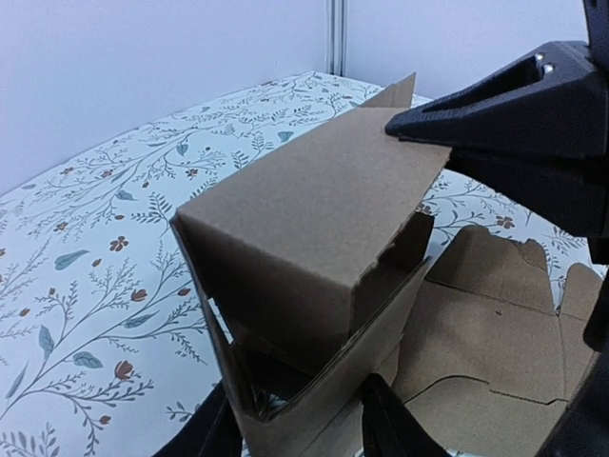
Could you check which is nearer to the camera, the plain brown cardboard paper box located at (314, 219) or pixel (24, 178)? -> plain brown cardboard paper box located at (314, 219)
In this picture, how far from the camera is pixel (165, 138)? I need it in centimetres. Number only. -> 37.0
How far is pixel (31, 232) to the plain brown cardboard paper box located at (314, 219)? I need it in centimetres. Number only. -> 30.3
